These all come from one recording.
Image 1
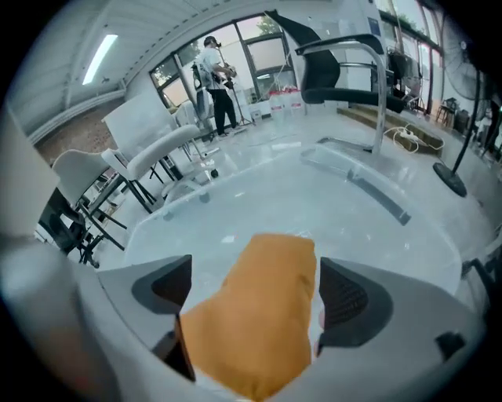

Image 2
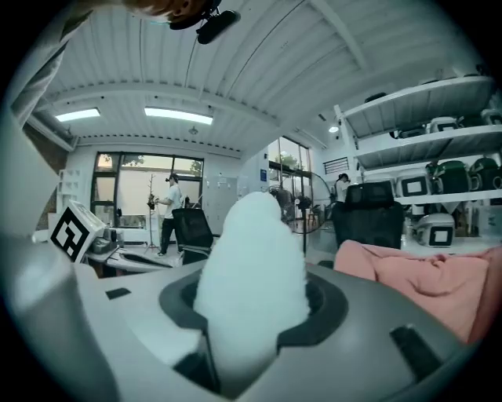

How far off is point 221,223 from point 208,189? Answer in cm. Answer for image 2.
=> 100 centimetres
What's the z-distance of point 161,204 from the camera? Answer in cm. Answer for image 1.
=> 96 centimetres
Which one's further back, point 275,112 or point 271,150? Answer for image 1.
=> point 275,112
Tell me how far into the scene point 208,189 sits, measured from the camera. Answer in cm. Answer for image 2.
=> 312 centimetres
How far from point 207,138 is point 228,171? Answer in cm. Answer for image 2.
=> 127 centimetres
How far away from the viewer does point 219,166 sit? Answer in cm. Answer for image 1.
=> 114 centimetres
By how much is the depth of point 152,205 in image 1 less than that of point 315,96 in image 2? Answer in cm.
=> 54 centimetres
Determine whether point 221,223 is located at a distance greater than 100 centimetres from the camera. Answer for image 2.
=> yes
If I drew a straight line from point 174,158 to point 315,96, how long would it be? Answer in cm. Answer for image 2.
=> 409 centimetres
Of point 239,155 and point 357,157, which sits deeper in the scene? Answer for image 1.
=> point 239,155
